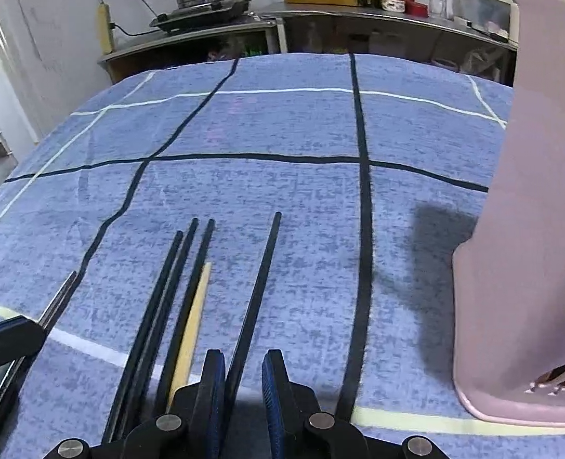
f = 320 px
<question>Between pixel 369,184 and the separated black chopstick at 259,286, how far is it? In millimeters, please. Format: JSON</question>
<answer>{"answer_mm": 98}</answer>
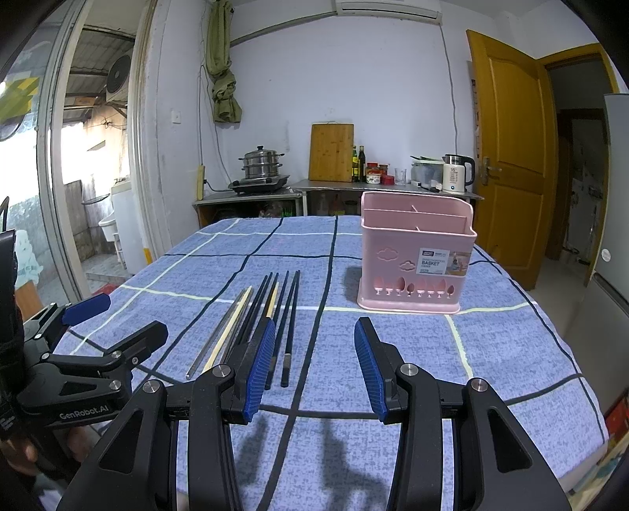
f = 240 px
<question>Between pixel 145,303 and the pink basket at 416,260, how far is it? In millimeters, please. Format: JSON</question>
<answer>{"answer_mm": 409}</answer>
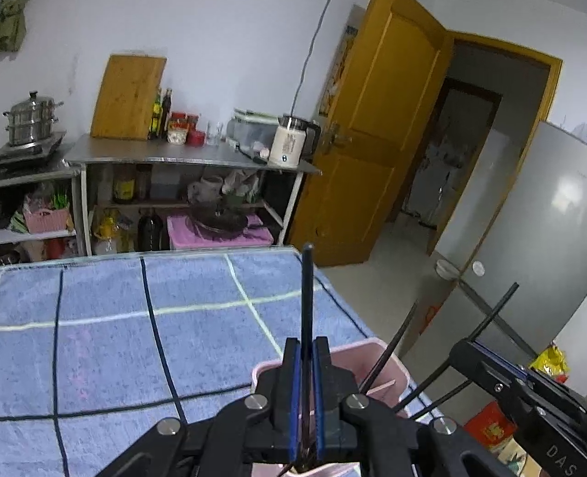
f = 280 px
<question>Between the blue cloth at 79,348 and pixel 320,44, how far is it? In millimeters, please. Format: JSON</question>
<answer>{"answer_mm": 1829}</answer>
